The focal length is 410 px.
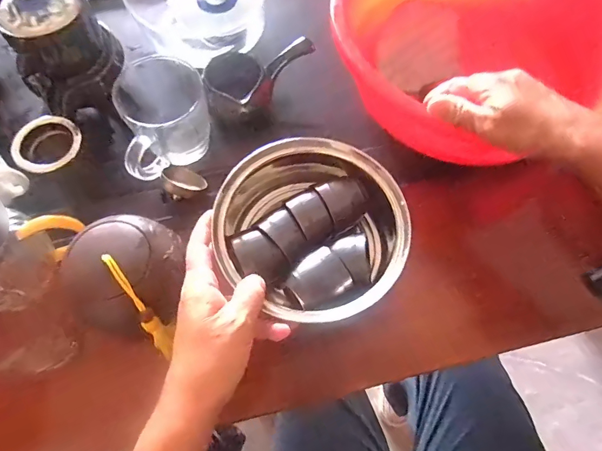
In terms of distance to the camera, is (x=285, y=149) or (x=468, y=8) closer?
(x=285, y=149)

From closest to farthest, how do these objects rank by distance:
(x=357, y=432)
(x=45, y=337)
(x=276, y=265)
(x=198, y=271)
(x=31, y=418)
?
(x=198, y=271) → (x=276, y=265) → (x=45, y=337) → (x=31, y=418) → (x=357, y=432)

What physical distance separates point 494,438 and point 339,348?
10.94 inches

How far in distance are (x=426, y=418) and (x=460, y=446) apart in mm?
55

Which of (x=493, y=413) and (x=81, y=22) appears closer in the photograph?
(x=81, y=22)

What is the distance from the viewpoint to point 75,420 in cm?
46.7

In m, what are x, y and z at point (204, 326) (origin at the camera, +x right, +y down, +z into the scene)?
(-0.065, 0.068, 0.275)

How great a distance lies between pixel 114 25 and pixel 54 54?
0.19 metres

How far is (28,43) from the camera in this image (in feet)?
1.29

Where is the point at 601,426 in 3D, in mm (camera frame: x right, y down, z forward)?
(764, 510, 1012)

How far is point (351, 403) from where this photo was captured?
0.54 m

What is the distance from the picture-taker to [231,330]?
276mm

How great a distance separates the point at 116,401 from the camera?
50.7 cm

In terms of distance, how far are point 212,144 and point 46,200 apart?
8.07 inches

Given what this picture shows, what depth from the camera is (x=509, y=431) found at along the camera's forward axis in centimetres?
53.2

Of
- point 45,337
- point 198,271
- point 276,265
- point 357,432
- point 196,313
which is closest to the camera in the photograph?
point 196,313

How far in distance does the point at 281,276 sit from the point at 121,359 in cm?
29.9

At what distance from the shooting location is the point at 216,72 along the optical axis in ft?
1.66

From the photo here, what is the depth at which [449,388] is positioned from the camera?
0.57 meters

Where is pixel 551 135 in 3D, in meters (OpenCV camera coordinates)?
(0.195, -0.070, 0.315)

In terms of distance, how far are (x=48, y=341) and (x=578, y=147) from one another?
0.49 metres

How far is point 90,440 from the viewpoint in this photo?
0.48 meters
